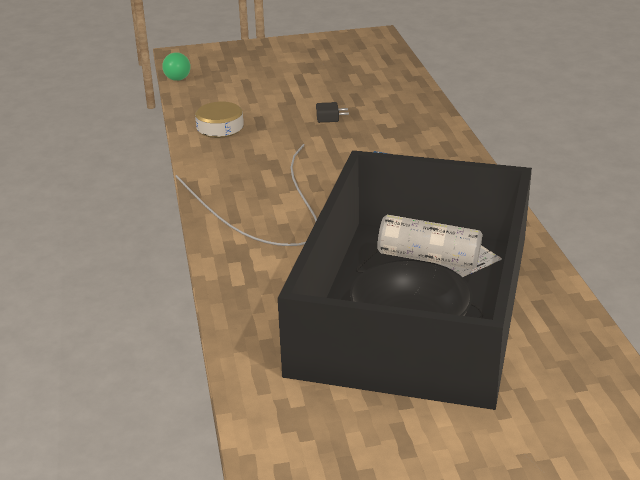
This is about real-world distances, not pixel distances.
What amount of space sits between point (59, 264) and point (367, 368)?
1561 mm

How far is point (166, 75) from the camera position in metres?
2.004

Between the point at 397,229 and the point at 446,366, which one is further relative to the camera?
the point at 397,229

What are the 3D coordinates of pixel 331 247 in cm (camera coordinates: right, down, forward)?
(1.6, 1.0, 137.1)

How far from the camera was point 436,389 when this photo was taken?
119.1 centimetres

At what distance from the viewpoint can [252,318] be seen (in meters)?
1.348

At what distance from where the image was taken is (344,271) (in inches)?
56.32

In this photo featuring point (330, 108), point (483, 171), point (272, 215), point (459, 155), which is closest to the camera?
point (483, 171)

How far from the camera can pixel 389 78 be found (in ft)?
6.575

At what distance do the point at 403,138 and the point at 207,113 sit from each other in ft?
1.151

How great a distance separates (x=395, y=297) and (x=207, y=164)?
0.505m

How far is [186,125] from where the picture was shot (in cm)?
184.8

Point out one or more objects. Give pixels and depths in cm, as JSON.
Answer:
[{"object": "can", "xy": [219, 119], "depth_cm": 178.5}]

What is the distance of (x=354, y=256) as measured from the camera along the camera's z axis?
1462 millimetres

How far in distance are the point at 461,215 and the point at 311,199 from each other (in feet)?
0.836

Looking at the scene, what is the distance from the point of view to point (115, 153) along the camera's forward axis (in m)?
3.097

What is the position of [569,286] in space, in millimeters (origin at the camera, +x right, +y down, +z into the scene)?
(342, 64, 1391)

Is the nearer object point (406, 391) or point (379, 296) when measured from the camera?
point (406, 391)
